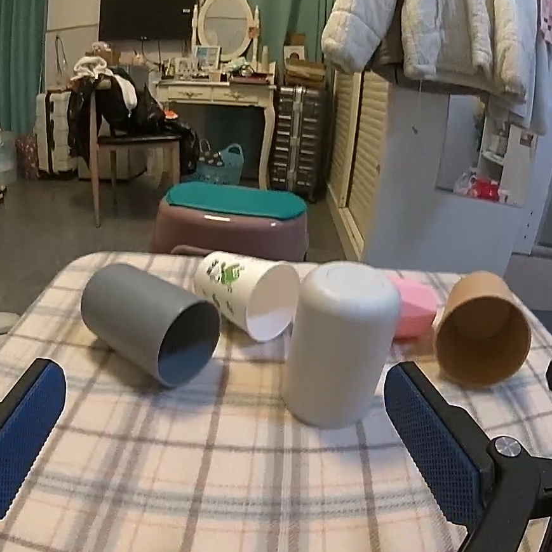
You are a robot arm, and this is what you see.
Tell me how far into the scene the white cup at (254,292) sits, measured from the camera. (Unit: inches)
12.3 in
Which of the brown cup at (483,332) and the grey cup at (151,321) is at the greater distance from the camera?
the brown cup
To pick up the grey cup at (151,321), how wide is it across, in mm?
65 mm
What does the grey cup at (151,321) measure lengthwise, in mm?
117 mm
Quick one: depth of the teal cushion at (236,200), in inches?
33.5 in
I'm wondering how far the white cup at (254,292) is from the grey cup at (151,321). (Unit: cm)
9.1 cm
